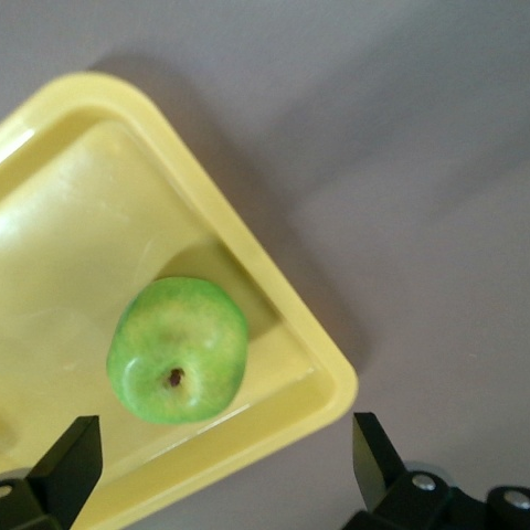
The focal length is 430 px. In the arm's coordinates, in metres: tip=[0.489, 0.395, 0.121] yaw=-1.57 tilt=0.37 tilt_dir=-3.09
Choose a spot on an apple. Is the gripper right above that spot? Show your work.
Apple: pixel (178, 350)
Where the gripper would land: (230, 315)
Error right in the picture ≈ -0.026 m
Error up in the picture ≈ -0.008 m
Picture right, in the arm's axes = (cos(yaw), sin(yaw)) = (cos(-1.57), sin(-1.57)) = (0.001, -1.000)
Picture up, in the arm's axes = (-sin(yaw), cos(yaw)) = (1.000, 0.001)
Move = error right * picture right + error up * picture up = -0.026 * (0.001, -1.000) + (-0.008) * (1.000, 0.001) = (-0.008, 0.026) m
Goal = tip + move = (0.489, 0.395) + (-0.008, 0.026) = (0.481, 0.421) m
Length of the move = sqrt((-0.008)^2 + 0.026^2) = 0.027 m
Lined up (within 0.02 m)? 0.027 >= 0.02, so no
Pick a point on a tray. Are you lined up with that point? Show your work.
Tray: pixel (32, 254)
Where the gripper would land: (230, 315)
Error right in the picture ≈ -0.119 m
Error up in the picture ≈ 0.018 m
Picture right, in the arm's axes = (cos(yaw), sin(yaw)) = (cos(-1.57), sin(-1.57)) = (0.001, -1.000)
Picture up, in the arm's axes = (-sin(yaw), cos(yaw)) = (1.000, 0.001)
Move = error right * picture right + error up * picture up = -0.119 * (0.001, -1.000) + 0.018 * (1.000, 0.001) = (0.018, 0.119) m
Goal = tip + move = (0.489, 0.395) + (0.018, 0.119) = (0.507, 0.514) m
Length of the move = sqrt(0.018^2 + 0.119^2) = 0.120 m
Lined up (within 0.02 m)? 0.120 >= 0.02, so no
